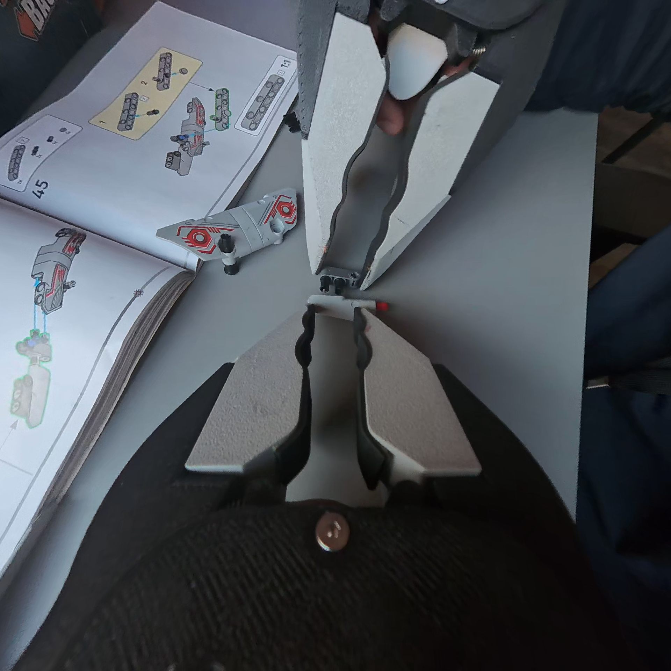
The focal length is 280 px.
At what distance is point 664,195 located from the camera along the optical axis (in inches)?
13.05

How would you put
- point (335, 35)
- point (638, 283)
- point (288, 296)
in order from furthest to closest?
1. point (638, 283)
2. point (288, 296)
3. point (335, 35)

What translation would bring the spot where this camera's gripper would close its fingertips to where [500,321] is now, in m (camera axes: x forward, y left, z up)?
(0.022, -0.103, -0.006)

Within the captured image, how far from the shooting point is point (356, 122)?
117mm

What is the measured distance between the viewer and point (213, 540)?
49 millimetres

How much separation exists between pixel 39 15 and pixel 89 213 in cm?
12.6

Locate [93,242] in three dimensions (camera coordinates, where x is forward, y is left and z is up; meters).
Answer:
(0.138, 0.119, 0.046)

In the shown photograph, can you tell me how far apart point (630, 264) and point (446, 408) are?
10.89 inches

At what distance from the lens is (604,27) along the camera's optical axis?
0.179 m

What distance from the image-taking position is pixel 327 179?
0.128 metres

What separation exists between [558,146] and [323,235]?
0.743 feet

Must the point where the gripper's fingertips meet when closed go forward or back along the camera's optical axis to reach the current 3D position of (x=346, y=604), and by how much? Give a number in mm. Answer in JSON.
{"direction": "back", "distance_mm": 110}

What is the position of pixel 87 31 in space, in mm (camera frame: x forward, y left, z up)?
(191, 169, 206)

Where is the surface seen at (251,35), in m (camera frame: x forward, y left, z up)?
(0.215, 0.064, 0.229)

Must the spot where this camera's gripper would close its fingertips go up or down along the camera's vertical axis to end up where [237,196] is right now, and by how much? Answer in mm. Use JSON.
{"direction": "up", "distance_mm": 69}

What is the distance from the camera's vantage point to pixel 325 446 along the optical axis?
14.2 centimetres

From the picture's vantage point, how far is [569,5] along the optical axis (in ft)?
0.566

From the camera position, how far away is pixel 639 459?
201 mm

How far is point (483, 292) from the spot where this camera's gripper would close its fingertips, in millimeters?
99

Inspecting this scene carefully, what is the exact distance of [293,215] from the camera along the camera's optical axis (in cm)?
16.7

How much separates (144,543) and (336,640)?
38 mm

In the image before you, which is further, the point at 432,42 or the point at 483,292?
the point at 483,292

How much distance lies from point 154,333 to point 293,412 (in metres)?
0.104

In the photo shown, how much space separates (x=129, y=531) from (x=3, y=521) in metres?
0.115

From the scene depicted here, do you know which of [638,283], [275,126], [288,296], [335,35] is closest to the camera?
[335,35]

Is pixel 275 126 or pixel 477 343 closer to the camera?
pixel 477 343
